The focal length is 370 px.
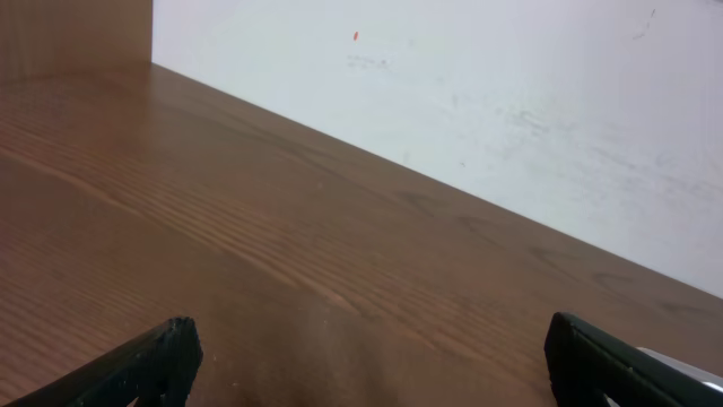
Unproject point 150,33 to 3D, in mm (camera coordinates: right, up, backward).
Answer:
(-383, 306, -650)

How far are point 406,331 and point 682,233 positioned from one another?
1.719ft

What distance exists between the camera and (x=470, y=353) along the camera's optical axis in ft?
1.076

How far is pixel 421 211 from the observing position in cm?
52.0

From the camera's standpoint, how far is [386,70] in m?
0.580

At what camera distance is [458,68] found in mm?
553

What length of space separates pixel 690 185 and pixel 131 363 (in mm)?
708

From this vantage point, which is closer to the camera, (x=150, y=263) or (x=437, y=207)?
(x=150, y=263)

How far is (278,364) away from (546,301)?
32.5 centimetres

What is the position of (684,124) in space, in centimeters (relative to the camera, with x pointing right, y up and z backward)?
(44.7, 11.1, -50.8)

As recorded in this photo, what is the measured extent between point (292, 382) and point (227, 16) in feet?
1.938

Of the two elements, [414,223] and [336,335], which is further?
[414,223]

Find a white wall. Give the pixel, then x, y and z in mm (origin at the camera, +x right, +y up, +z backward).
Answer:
(510, 102), at (220, 154, -553)

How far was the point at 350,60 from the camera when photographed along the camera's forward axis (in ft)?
1.928

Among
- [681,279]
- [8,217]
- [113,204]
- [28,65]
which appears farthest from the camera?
[681,279]

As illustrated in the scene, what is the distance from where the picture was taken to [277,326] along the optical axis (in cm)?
28.9

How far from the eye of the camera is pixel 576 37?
1.634 feet

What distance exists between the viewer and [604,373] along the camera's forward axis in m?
0.072
